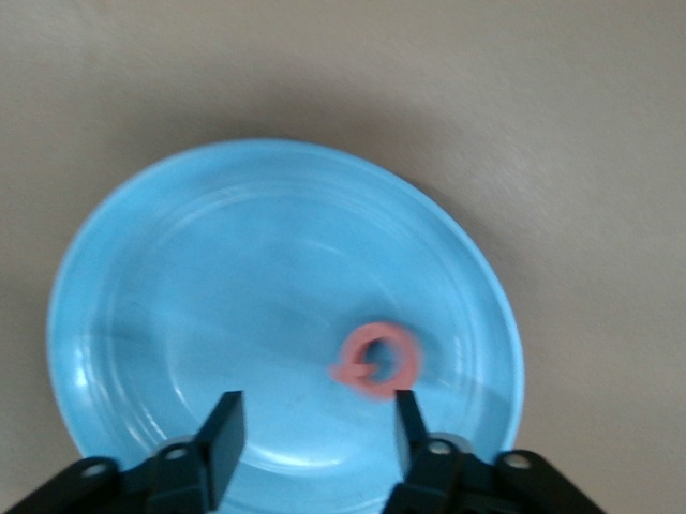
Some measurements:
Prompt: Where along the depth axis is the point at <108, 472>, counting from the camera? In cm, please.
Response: Around 10.4cm.

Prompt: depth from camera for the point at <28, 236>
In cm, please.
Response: About 19.1cm from the camera.

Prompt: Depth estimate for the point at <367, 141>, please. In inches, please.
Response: I'd estimate 6.6in.

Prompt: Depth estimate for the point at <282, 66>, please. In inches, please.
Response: Close to 6.4in.

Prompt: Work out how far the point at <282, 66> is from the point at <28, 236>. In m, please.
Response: I get 0.141m.

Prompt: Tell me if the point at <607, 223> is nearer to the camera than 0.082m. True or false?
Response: False.

